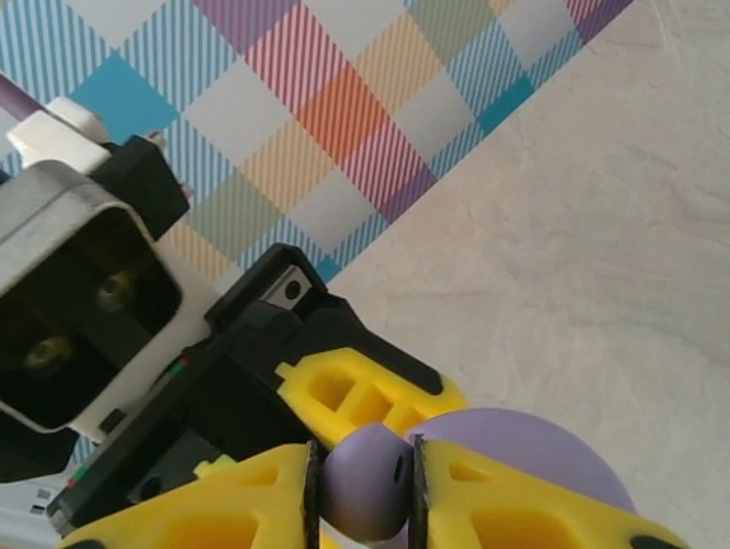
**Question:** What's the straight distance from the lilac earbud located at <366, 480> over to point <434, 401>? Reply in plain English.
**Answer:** I get 5.3 cm.

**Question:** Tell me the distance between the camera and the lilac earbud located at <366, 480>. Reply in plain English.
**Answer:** I'd say 8.3 cm.

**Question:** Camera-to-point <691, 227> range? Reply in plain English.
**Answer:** 48.5 cm, roughly.

